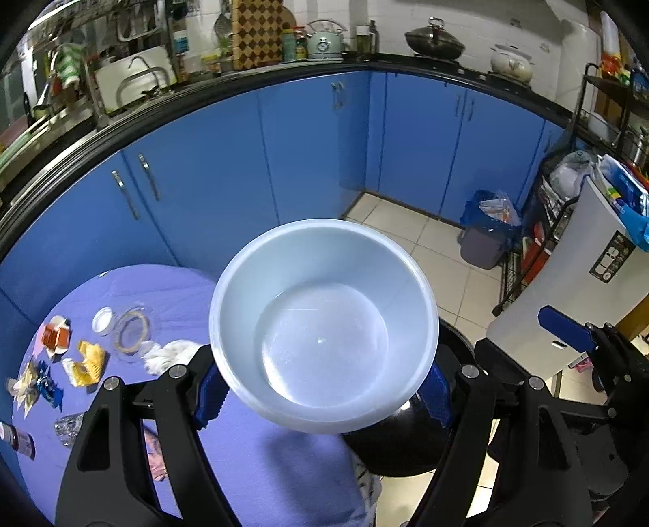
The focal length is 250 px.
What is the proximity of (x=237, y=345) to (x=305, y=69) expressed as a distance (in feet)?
2.606

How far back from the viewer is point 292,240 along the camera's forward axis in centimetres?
10.6

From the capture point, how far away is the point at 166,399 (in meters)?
0.057

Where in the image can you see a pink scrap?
[156,458]

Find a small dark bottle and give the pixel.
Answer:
(18,439)

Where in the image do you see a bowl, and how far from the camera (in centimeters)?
[323,324], 11.3 centimeters

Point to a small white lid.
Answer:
(102, 320)

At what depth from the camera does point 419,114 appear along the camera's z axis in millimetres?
924

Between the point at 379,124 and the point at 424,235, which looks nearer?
the point at 379,124

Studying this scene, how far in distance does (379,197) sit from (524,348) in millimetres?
1100

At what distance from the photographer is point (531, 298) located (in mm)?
557

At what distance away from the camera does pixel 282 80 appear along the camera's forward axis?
1.807ft

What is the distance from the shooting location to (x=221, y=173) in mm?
548

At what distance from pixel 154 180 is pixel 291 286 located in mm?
461

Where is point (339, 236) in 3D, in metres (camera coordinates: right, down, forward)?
(0.007, -0.011, 0.109)

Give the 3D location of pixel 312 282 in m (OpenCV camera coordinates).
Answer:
(-0.005, 0.010, 0.120)

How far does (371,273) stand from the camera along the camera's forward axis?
11.3 cm

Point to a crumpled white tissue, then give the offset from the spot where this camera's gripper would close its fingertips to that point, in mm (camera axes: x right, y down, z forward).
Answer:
(168, 355), offset (-145, 54, 60)

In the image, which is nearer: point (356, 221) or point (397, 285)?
point (397, 285)

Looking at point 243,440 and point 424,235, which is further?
point 424,235

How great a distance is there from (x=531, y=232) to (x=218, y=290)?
126.3cm

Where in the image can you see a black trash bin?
(400,450)

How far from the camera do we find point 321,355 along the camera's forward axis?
0.104 m
